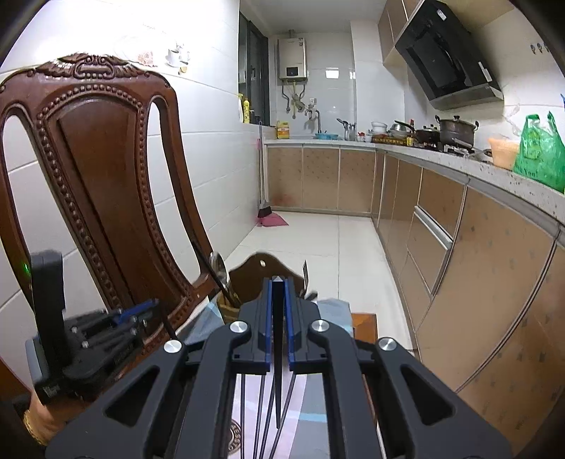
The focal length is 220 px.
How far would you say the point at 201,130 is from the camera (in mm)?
1068

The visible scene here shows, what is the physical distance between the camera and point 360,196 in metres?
2.122

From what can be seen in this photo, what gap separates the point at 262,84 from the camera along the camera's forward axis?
2.157 meters

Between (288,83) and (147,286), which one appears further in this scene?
(288,83)

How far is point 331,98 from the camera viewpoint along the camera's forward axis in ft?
7.133

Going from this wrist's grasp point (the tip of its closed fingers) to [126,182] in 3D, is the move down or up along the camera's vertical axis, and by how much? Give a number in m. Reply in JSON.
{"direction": "up", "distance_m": 0.116}

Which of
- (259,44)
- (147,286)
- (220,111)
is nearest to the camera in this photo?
(147,286)

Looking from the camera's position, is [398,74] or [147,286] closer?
[147,286]

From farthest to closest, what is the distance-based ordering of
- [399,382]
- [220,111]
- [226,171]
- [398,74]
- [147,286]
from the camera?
1. [398,74]
2. [226,171]
3. [220,111]
4. [147,286]
5. [399,382]

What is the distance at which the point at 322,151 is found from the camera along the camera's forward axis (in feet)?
6.703

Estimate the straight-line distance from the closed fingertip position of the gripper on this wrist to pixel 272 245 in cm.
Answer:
159.3

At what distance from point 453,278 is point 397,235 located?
28.49 inches

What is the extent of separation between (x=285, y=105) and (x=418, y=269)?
2.368 m

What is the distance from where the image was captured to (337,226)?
2007 millimetres

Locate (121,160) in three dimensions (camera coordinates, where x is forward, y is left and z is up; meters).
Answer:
(0.281, 0.266, 0.117)

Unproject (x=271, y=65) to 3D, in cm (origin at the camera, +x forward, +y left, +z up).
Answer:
(214.5, 10.9, 205.4)

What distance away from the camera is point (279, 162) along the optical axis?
7.253 ft

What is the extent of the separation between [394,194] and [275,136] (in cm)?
169.8

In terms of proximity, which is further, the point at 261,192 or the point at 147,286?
the point at 261,192

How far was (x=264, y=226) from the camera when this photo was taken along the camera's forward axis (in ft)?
6.707

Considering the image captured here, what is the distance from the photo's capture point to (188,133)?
95.8 centimetres

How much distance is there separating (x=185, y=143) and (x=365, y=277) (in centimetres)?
128.4

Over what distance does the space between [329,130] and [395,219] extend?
1.526 meters

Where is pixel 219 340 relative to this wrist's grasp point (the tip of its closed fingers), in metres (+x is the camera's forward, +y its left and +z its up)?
(-0.060, 0.023, -0.003)

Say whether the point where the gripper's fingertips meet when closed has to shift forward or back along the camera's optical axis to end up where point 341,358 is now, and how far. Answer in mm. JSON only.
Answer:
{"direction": "back", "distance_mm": 68}

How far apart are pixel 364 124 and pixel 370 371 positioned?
2390mm

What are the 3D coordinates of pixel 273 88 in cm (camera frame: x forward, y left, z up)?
(229.2, 7.8, 176.1)
